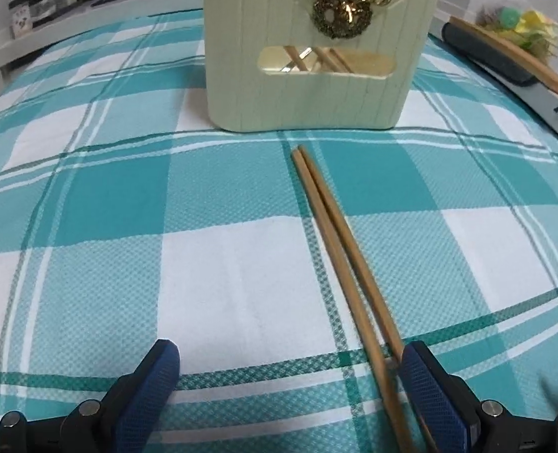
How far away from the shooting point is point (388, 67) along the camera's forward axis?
0.182 meters

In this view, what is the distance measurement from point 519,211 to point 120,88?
1.198ft

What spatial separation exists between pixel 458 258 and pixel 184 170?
6.49 inches

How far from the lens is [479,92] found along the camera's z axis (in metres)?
0.328

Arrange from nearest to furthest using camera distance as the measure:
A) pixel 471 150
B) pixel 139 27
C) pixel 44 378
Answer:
pixel 44 378 < pixel 471 150 < pixel 139 27

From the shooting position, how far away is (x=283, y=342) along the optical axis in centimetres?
11.5

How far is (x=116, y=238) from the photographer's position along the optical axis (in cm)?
14.3

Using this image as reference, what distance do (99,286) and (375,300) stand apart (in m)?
0.126

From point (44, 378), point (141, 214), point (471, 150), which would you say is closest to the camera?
point (44, 378)

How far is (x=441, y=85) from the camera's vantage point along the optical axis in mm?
310

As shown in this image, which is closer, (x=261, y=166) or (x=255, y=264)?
(x=255, y=264)

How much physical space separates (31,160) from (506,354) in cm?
34.2

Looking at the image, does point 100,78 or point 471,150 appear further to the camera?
point 100,78

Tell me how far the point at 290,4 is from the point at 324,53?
4.1 centimetres

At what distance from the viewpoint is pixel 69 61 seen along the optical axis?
343mm

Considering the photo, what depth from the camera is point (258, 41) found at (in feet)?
0.507

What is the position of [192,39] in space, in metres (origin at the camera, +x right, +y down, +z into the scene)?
(-0.116, -0.256, 0.352)

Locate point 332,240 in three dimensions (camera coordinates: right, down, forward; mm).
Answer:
(25, 7, 147)

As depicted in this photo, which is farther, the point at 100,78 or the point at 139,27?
the point at 139,27

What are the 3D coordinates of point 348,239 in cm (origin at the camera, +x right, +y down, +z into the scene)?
(3.4, 0.6, 14.7)

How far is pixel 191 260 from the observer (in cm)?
13.7

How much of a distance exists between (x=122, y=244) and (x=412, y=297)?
0.467 feet

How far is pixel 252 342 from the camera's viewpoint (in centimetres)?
11.4
